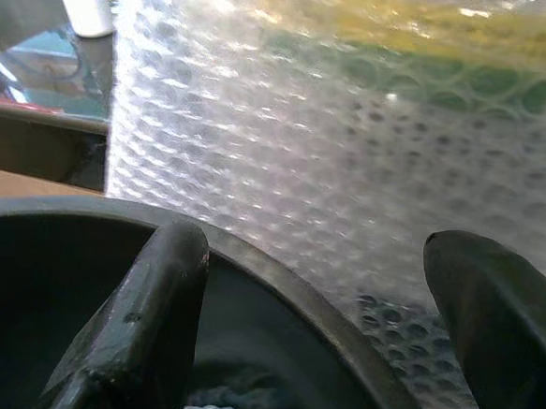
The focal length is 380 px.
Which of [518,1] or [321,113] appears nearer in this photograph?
[518,1]

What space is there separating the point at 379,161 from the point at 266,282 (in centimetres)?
5.4

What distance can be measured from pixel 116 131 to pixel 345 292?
0.386 ft

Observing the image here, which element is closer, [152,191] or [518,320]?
[518,320]

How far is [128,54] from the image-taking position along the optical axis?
143mm

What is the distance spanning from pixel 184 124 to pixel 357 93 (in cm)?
6.5

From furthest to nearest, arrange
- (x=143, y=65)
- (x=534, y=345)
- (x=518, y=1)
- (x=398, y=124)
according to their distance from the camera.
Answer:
1. (x=143, y=65)
2. (x=398, y=124)
3. (x=518, y=1)
4. (x=534, y=345)

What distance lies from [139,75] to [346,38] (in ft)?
0.270

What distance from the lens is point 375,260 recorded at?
5.27 inches

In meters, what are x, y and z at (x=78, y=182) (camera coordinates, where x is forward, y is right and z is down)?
(0.506, -0.257, -0.029)

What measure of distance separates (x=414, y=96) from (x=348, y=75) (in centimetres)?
1.9

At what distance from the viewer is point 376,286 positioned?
0.139 metres

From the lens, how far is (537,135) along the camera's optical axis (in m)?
0.095

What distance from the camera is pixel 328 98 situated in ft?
0.372

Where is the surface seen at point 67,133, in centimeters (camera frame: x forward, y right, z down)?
(47.6, -25.4, -8.9)

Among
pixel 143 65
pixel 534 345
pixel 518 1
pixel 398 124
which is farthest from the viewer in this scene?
pixel 143 65

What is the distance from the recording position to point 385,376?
4.11 inches

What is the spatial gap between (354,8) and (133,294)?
8.5 centimetres

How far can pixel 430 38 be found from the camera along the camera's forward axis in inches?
3.67

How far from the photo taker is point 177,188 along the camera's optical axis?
0.521 feet

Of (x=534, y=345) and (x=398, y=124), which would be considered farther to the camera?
(x=398, y=124)

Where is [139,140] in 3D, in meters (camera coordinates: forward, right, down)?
(0.160, -0.056, -0.027)

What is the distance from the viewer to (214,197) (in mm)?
150
